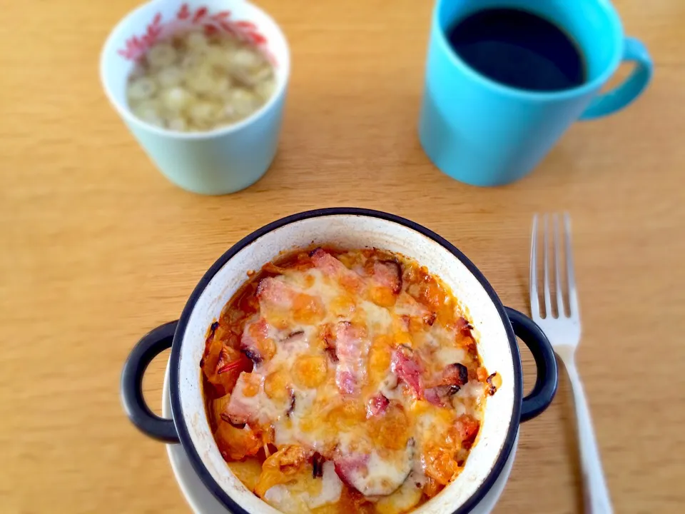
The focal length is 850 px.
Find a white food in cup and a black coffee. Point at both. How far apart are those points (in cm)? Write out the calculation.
White food in cup: pixel (200, 81), depth ≈ 38.4 cm
Black coffee: pixel (519, 50), depth ≈ 37.6 cm
Gap across the image ≈ 14.3 cm
Depth gap = 38.4 − 37.6 = 0.8 cm
Straight-line distance = √(gap across the image² + depth gap²) = √(14.3² + 0.8²) = 14.3 cm
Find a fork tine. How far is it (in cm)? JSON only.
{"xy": [534, 271], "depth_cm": 39.2}
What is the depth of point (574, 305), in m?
0.38
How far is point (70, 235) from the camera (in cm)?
39.5
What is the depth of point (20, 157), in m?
0.41
